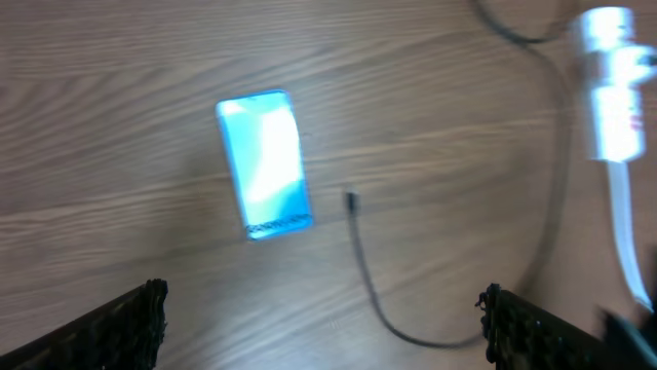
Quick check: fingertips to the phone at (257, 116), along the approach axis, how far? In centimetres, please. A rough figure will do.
29 centimetres.
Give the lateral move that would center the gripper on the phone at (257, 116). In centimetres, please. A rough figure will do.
Left 8 centimetres.
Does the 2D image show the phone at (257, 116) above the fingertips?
Yes.
